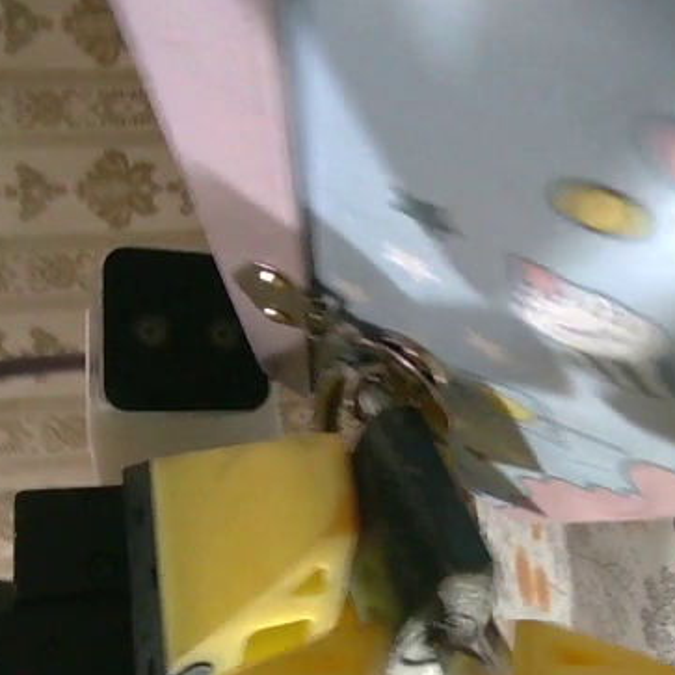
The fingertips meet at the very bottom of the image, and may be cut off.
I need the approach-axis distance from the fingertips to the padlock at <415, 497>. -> 9 mm.
